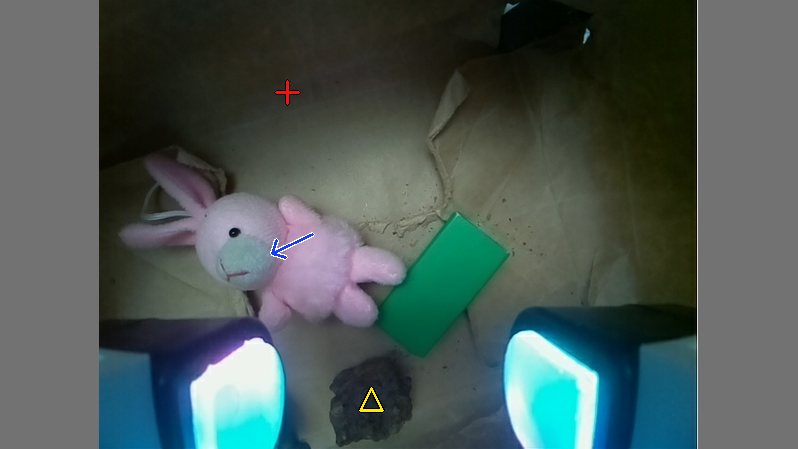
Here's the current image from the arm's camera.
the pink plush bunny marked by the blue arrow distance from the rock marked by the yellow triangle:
8 cm
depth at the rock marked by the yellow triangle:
13 cm
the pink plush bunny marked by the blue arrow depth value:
11 cm
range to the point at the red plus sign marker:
14 cm
